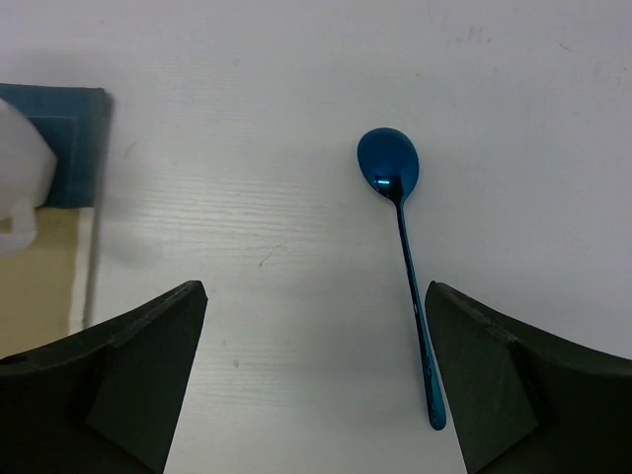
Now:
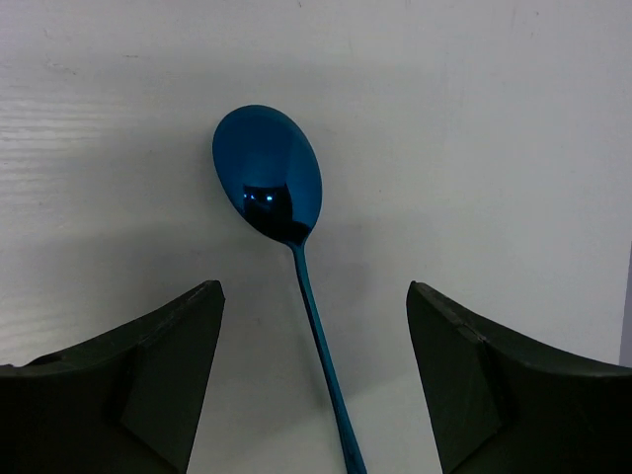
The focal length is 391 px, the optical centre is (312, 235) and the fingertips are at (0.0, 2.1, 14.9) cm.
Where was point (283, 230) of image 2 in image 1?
[393, 197]
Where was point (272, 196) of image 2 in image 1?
[390, 181]
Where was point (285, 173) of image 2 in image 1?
[400, 170]
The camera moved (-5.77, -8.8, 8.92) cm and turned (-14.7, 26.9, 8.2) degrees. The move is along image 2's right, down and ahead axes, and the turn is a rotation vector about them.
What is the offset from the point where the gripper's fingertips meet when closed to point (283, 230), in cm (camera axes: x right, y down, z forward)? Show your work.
In image 1: (393, 197)
Lens distortion: small
Corrected for the turn = (393, 197) rotated by (14.7, -26.9, -8.2) degrees = (190, 89)
Shift in y = 89 - 230 = -141 px
Pixels from centre = 89 - 235 = -146 px
Depth = (focal length * move down - pixels from centre * move ahead) / shift = (391 * (-8.8) - (-146) * 8.92) / (-141) = (-3440.8 - (-1302.32)) / (-141) = -2138.48 / (-141) = 15.2 cm
Right of the camera = (x - centre x) * depth / focal length = (283 - 312) * 15.2 / 391 = -1.1 cm
Down from the camera = (y - centre y) * depth / focal length = (230 - 235) * 15.2 / 391 = -0.2 cm
From the fingertips = (right, down, depth) - fingertips = (-1.1, -0.2, 15.2) - (0.0, 2.1, 14.9) = (-1.1, -2.3, 0.3) cm
Between the fingers? no
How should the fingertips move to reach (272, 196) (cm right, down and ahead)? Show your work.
In image 1: (390, 181)
Lens distortion: small
Corrected for the turn = (390, 181) rotated by (14.7, -26.9, -8.2) degrees = (183, 70)
Shift in y = 70 - 196 = -126 px
Pixels from centre = 70 - 235 = -165 px
Depth = (focal length * move down - pixels from centre * move ahead) / shift = (391 * (-8.8) - (-165) * 8.92) / (-126) = (-3440.8 - (-1471.8)) / (-126) = -1969 / (-126) = 15.6 cm
Right of the camera = (x - centre x) * depth / focal length = (272 - 312) * 15.6 / 391 = -1.6 cm
Down from the camera = (y - centre y) * depth / focal length = (196 - 235) * 15.6 / 391 = -1.6 cm
From the fingertips = (right, down, depth) - fingertips = (-1.6, -1.6, 15.6) - (0.0, 2.1, 14.9) = (-1.6, -3.7, 0.7) cm
Between the fingers? no
